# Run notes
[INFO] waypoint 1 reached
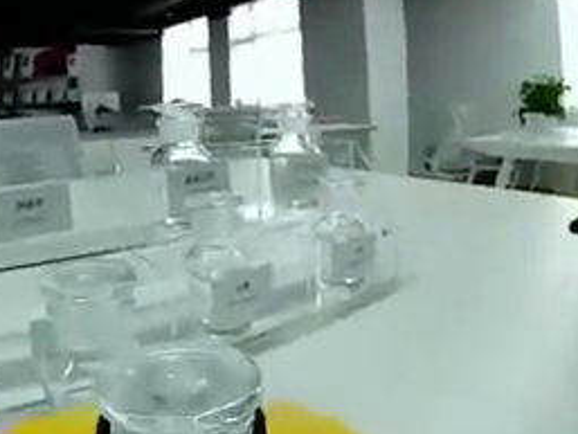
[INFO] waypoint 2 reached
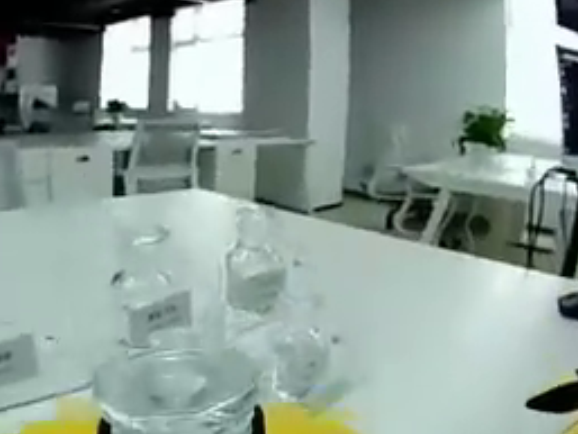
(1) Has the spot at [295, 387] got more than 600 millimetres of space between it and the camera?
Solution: No
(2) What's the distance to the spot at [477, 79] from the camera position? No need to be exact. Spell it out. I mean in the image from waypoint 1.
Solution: Four thousand five hundred seventy-eight millimetres
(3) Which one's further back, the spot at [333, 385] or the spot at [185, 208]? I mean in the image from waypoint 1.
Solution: The spot at [185, 208]
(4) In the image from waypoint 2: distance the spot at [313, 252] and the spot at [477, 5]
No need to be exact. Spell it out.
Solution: Four thousand five hundred forty-three millimetres
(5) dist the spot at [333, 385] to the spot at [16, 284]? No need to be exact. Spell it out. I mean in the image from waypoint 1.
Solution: One hundred eighty-six millimetres
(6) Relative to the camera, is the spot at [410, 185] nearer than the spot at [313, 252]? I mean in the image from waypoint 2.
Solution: No
